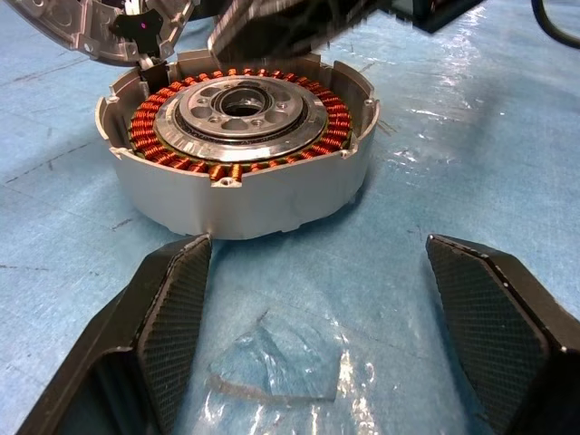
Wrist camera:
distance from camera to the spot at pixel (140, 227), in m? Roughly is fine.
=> 0.13 m
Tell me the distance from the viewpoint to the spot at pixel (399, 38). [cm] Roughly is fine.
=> 27 cm
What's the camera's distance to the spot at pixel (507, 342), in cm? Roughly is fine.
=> 6 cm
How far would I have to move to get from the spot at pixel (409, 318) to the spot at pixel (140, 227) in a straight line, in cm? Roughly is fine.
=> 9 cm
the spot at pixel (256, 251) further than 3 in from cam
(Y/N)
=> Y
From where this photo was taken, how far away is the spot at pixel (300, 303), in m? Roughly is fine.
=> 0.11 m
